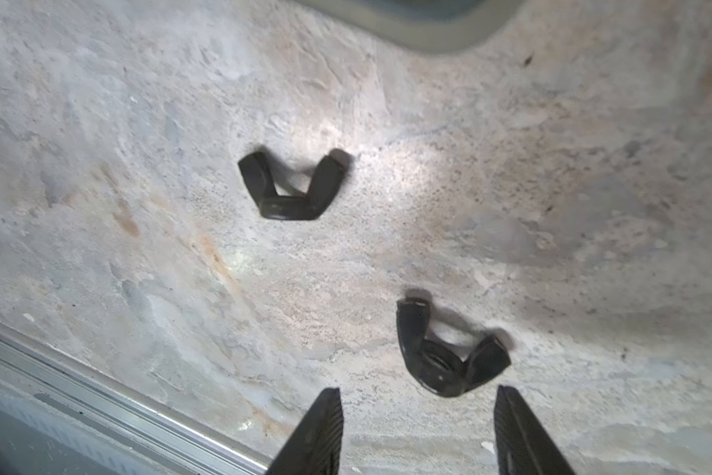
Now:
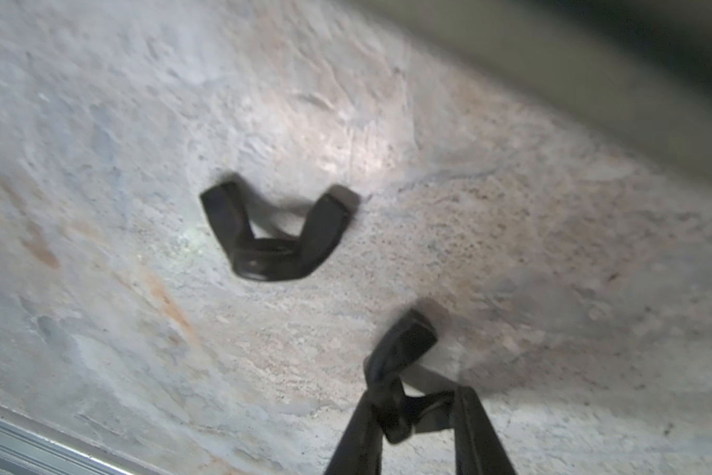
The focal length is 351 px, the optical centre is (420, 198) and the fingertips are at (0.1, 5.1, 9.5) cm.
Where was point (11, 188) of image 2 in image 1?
[109, 172]
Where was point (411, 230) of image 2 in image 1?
[391, 181]
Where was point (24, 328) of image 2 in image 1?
[112, 292]
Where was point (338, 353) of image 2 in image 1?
[347, 297]
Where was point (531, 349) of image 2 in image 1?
[497, 280]
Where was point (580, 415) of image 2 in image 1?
[547, 343]
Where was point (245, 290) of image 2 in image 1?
[274, 244]
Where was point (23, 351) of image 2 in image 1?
[110, 314]
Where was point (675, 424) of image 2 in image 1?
[629, 347]
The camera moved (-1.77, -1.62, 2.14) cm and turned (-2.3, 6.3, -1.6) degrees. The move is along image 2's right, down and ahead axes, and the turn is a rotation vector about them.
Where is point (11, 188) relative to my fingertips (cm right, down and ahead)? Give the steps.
Same point in image 1: (109, 172)
Lens distortion: small
Without the rotation = (109, 172) rotated by (2.3, -6.3, 1.6) degrees = (32, 144)
Parallax in y = 144 - 188 = -44 px
Pixels from centre = 144 - 198 = -54 px
Depth = (focal length × move down - pixels from centre × move ahead) / parallax = (351 × (-1.62) - (-54) × 2.14) / (-44) = (-568.62 - (-115.56)) / (-44) = -453.06 / (-44) = 10.3 cm
Right of the camera = (x - centre x) × depth / focal length = (11 - 420) × 10.3 / 351 = -12.0 cm
Down from the camera = (y - centre y) × depth / focal length = (188 - 198) × 10.3 / 351 = -0.3 cm
From the fingertips = (right, down, depth) - fingertips = (-12.0, -0.3, 10.3) - (0.1, 5.1, 9.5) = (-12.1, -5.4, 0.8) cm
Between the fingers? no
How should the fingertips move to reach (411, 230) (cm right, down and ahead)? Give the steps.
Same point in image 1: (391, 181)
Lens distortion: small
Without the rotation = (391, 181) rotated by (2.3, -6.3, 1.6) degrees = (352, 165)
Parallax in y = 165 - 230 = -65 px
Pixels from centre = 165 - 198 = -33 px
Depth = (focal length × move down - pixels from centre × move ahead) / parallax = (351 × (-1.62) - (-33) × 2.14) / (-65) = (-568.62 - (-70.62)) / (-65) = -498 / (-65) = 7.7 cm
Right of the camera = (x - centre x) × depth / focal length = (411 - 420) × 7.7 / 351 = -0.2 cm
Down from the camera = (y - centre y) × depth / focal length = (230 - 198) × 7.7 / 351 = 0.7 cm
From the fingertips = (right, down, depth) - fingertips = (-0.2, 0.7, 7.7) - (0.1, 5.1, 9.5) = (-0.3, -4.4, -1.8) cm
Between the fingers? no
